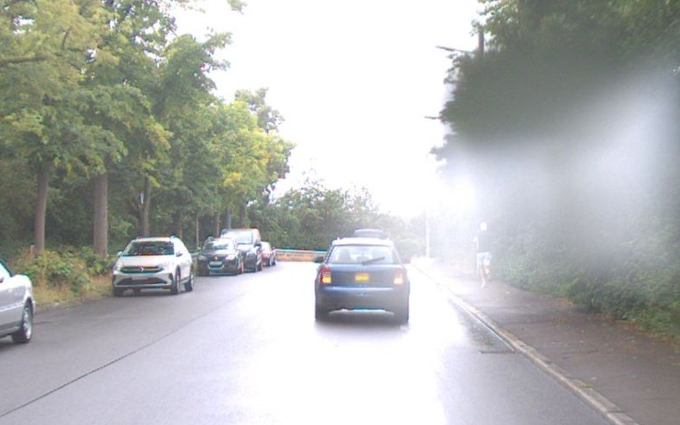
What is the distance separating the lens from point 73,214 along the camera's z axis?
56633 mm

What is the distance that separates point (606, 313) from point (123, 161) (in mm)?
20195

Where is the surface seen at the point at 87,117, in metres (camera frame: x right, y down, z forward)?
(-7.17, -2.56, 39.83)

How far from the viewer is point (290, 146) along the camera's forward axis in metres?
73.6

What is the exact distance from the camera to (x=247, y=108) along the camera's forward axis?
7303 centimetres

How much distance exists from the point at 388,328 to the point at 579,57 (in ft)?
25.1

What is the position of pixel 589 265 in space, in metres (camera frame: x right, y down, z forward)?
(4.33, 0.87, 23.96)

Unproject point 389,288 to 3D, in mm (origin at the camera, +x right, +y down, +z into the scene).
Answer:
(856, 1264, 24127)

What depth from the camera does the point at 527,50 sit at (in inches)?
920

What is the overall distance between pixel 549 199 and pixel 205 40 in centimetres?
1772

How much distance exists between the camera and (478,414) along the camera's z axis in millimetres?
12266

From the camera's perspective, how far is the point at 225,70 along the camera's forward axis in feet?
135

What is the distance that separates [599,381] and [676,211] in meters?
3.28

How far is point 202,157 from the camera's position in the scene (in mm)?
58604

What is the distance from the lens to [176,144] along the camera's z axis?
1934 inches

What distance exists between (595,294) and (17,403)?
14638 millimetres

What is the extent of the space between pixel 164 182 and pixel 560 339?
3395cm

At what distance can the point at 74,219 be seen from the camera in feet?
180
